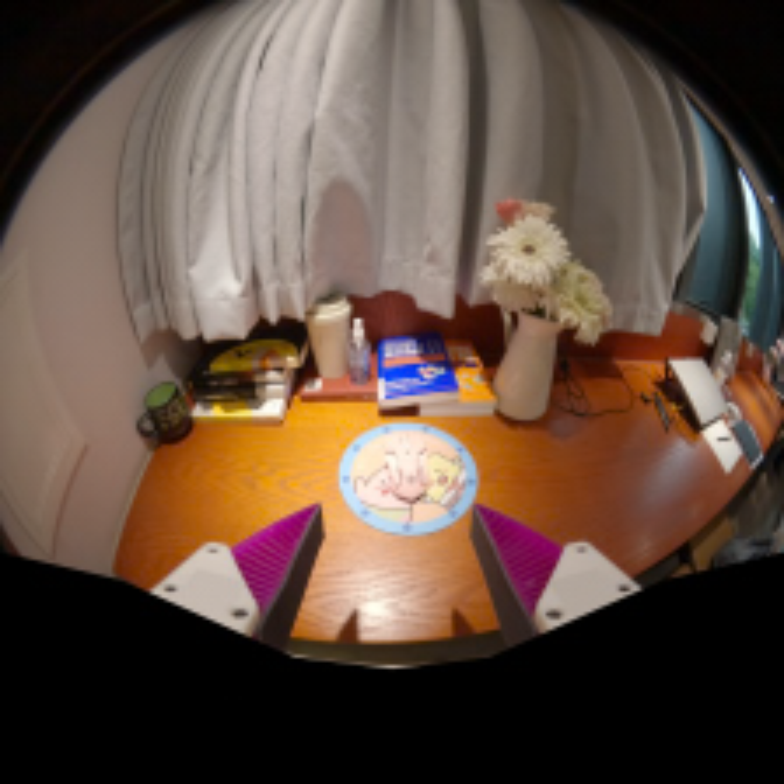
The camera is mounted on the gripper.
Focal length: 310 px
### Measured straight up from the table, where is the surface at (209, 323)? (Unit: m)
0.223 m

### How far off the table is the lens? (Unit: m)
0.406 m

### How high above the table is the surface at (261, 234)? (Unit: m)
0.340 m

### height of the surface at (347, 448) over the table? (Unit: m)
0.000 m

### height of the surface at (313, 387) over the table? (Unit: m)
0.024 m

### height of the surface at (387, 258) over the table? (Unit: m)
0.240 m

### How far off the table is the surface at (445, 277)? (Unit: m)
0.252 m

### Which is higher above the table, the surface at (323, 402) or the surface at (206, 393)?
the surface at (206, 393)

